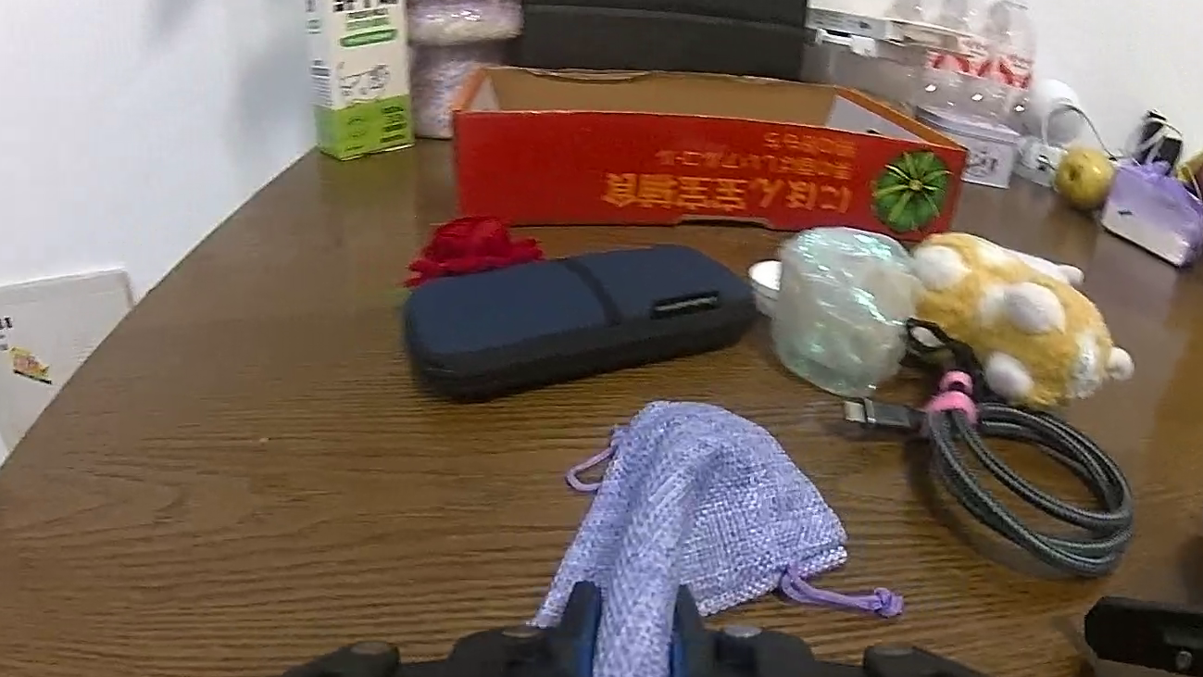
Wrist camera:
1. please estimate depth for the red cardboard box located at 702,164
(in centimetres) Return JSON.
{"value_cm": 38.1}
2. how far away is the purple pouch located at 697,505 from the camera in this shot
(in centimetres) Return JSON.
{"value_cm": 17.4}
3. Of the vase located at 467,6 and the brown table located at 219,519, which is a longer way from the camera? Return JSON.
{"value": "vase"}
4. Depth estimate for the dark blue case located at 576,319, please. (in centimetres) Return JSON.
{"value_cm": 25.0}
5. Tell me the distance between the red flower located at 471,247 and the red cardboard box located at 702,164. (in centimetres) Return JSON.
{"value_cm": 16.5}
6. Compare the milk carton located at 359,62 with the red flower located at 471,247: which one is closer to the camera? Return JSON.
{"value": "red flower"}
